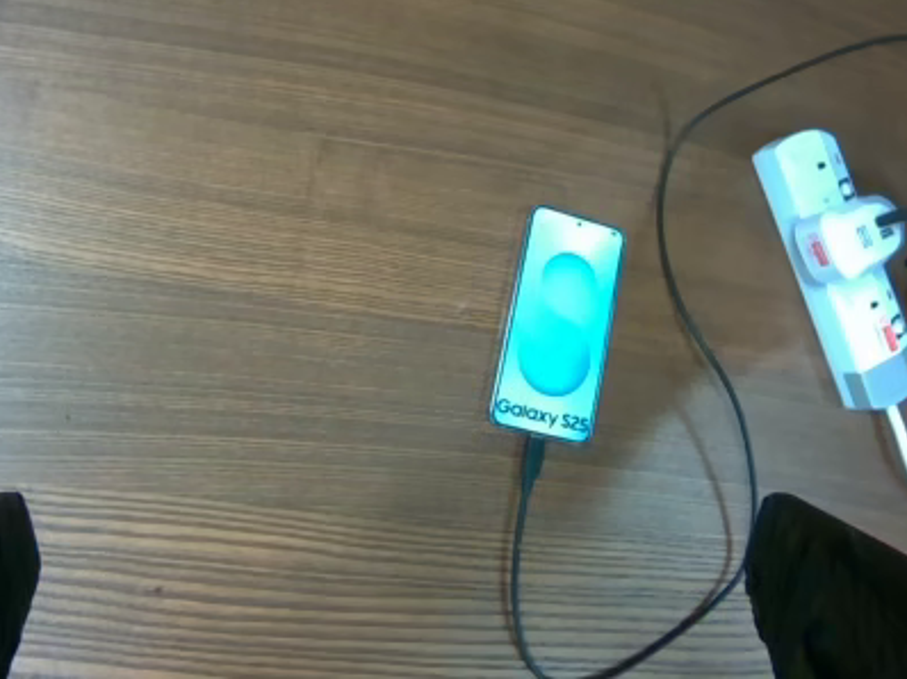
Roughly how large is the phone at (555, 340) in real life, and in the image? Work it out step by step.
Physical span ≈ 14.3 cm
Edges: (539, 433), (578, 218)
Span in the image = √((578 − 539)² + (433 − 218)²) = 219 px
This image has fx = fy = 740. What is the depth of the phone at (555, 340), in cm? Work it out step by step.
Depth = focal length × physical span / span in the image = 740 × 14.3 / 219 = 48.3 cm
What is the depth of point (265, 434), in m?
0.429
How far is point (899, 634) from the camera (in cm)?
6.8
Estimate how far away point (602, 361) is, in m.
0.489
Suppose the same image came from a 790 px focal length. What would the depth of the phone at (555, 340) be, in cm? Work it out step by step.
Depth = focal length × physical span / span in the image = 790 × 14.3 / 219 = 51.6 cm
